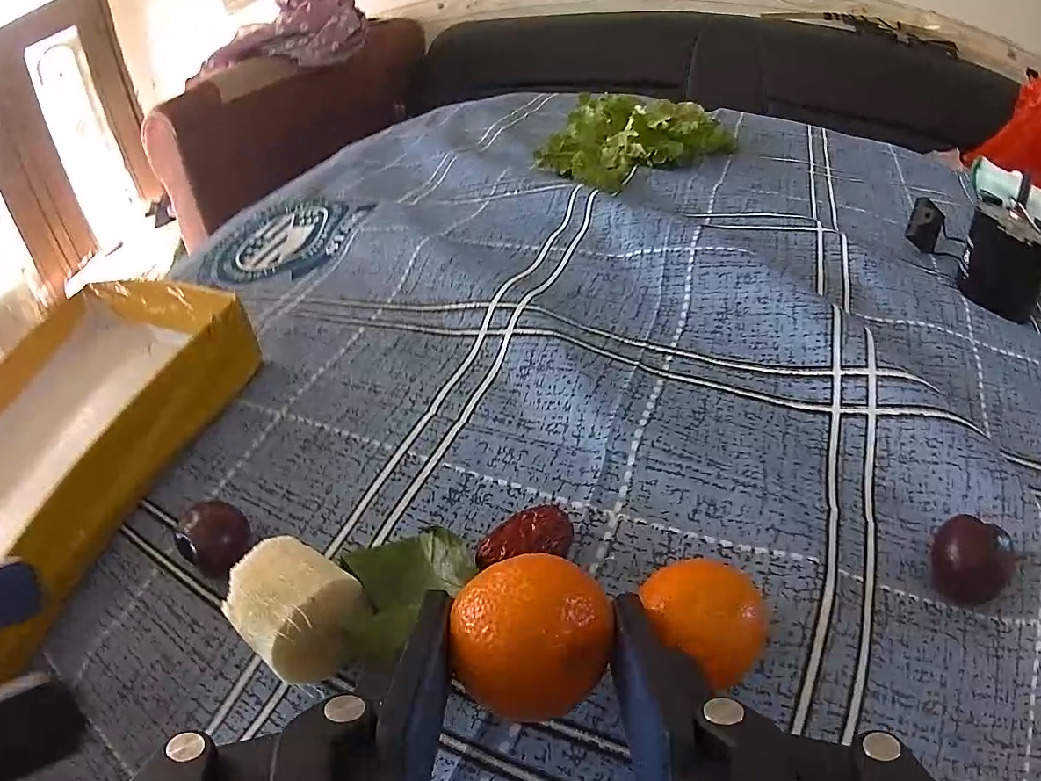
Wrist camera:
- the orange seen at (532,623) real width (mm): 35
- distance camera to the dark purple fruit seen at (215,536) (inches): 6.4
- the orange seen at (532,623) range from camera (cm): 10.2
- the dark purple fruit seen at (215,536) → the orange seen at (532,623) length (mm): 123
